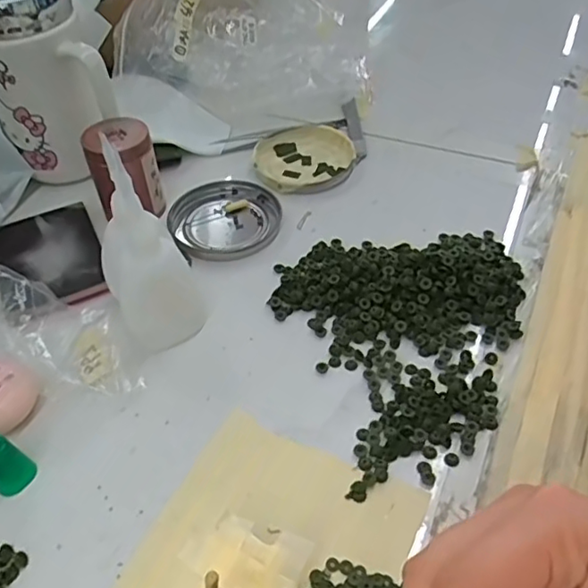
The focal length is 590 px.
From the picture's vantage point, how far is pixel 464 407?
31.1cm

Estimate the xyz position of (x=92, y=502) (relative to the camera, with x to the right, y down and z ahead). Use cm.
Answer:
(-9.7, 10.1, 28.7)

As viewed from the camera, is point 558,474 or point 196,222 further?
point 196,222

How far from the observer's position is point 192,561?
235 millimetres

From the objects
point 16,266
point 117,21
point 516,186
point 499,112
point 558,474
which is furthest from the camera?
point 499,112

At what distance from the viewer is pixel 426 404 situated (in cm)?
31.1

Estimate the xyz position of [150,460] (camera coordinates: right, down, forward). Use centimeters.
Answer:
(-7.3, 8.5, 30.1)

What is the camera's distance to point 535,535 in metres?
0.17

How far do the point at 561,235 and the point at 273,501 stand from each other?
26.3 cm

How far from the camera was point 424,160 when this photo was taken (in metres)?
0.48

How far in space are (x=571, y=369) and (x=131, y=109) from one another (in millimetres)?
417

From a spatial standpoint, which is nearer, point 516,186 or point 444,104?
point 516,186

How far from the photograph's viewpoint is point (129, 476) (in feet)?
0.97

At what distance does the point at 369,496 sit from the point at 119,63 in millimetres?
405

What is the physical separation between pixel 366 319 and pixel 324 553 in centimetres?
13.5

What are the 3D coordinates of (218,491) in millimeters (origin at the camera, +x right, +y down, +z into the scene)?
(-37, 96, 288)

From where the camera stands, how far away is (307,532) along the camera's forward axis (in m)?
0.27

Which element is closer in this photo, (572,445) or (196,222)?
(572,445)

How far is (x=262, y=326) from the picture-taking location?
14.12 inches

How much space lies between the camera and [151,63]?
48.7 centimetres

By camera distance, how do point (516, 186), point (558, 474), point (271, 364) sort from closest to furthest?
point (558, 474) < point (271, 364) < point (516, 186)

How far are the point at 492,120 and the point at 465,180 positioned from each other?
3.382ft

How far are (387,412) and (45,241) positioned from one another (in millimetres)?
262
